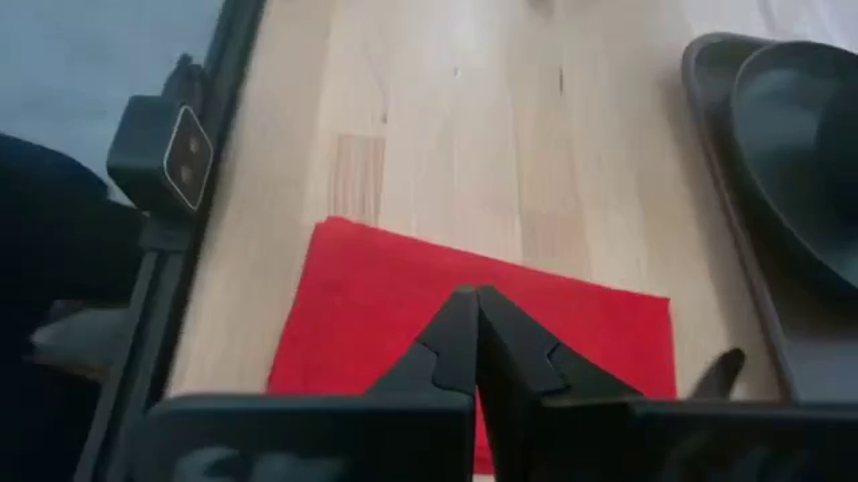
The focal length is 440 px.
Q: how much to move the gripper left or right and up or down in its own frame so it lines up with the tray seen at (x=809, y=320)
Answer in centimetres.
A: Right: 25.9 centimetres and down: 10.5 centimetres
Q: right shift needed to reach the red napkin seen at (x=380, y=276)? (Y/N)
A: N
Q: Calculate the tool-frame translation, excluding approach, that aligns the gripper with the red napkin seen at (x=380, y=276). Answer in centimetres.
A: Left: 3.8 centimetres and down: 5.2 centimetres
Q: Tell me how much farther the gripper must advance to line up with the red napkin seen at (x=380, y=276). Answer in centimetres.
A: 13.1 centimetres
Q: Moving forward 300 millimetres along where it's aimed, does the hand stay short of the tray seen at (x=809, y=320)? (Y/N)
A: N
